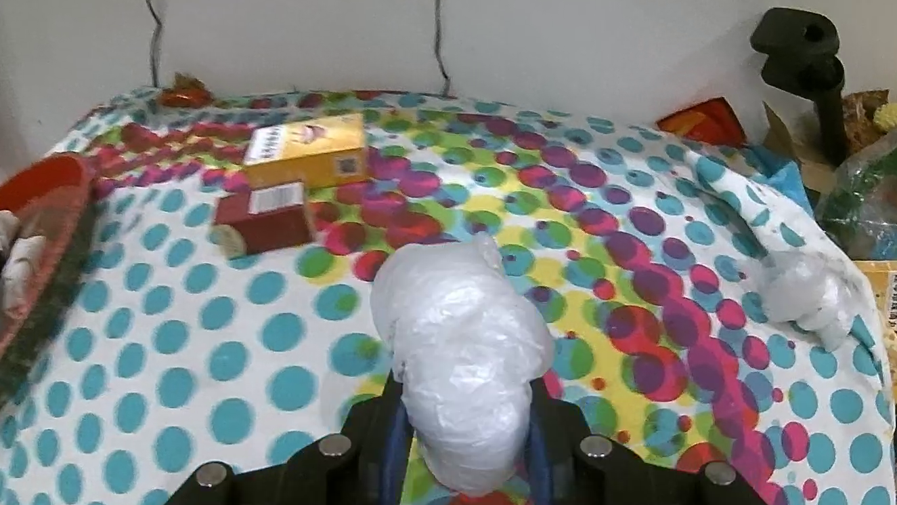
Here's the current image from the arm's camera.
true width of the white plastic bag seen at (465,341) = 38 millimeters
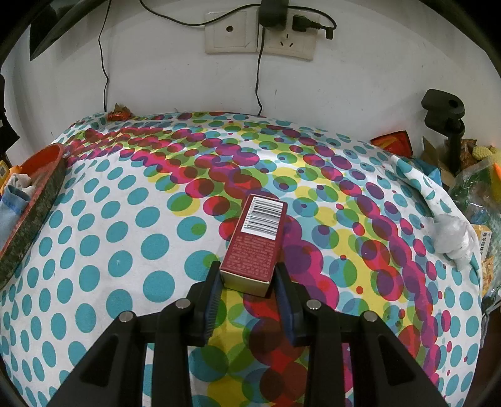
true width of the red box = 29 millimeters
